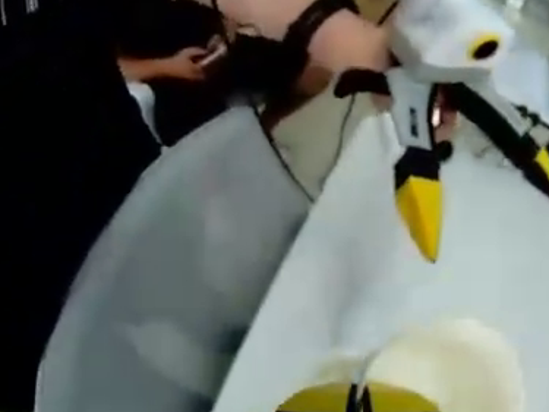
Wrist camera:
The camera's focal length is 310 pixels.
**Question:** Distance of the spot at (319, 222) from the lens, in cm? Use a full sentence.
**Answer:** Relative to the camera, the spot at (319, 222) sits at a depth of 41.5 cm.

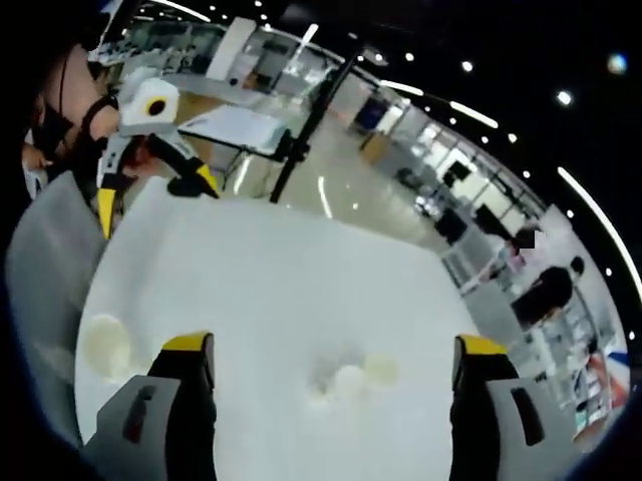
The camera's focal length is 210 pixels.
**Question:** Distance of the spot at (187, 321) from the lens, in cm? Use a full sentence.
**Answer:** Relative to the camera, the spot at (187, 321) sits at a depth of 26.1 cm.

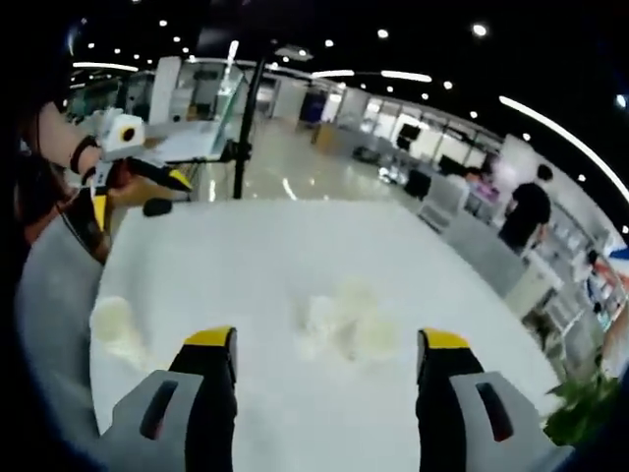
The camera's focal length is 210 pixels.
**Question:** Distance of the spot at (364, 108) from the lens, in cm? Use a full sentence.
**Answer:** Relative to the camera, the spot at (364, 108) sits at a depth of 526.1 cm.

